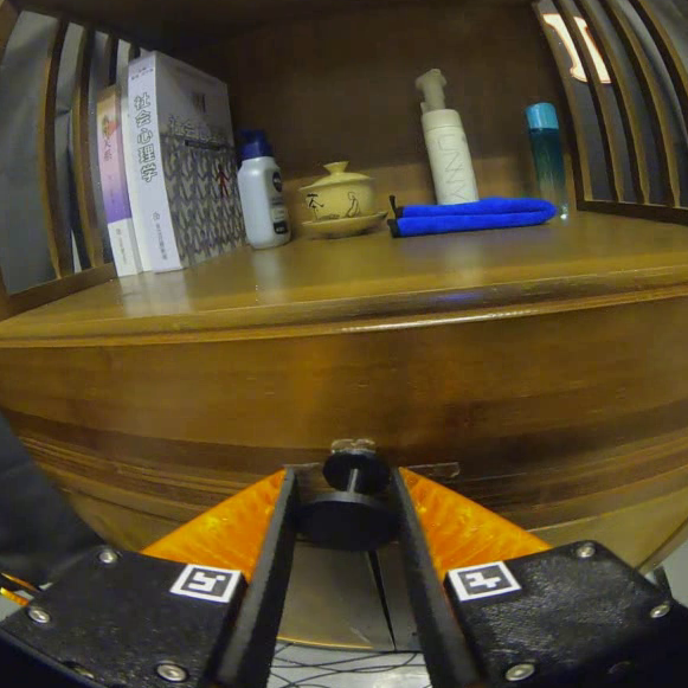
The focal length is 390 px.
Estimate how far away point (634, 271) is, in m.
0.124
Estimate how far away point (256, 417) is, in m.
0.153
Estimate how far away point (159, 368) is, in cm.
15.6
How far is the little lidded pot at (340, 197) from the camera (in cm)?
38.5
